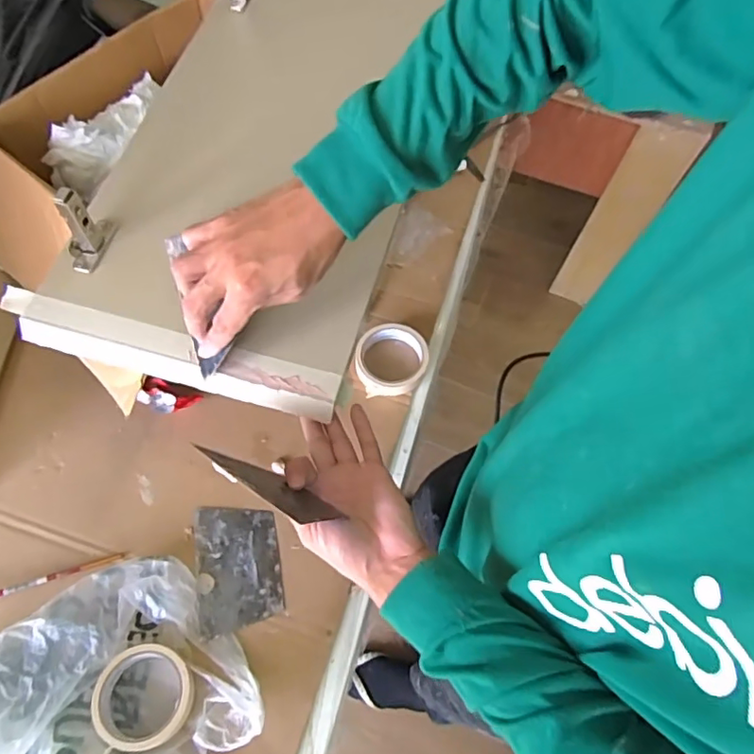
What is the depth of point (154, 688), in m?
0.550
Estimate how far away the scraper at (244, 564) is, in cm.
63.7
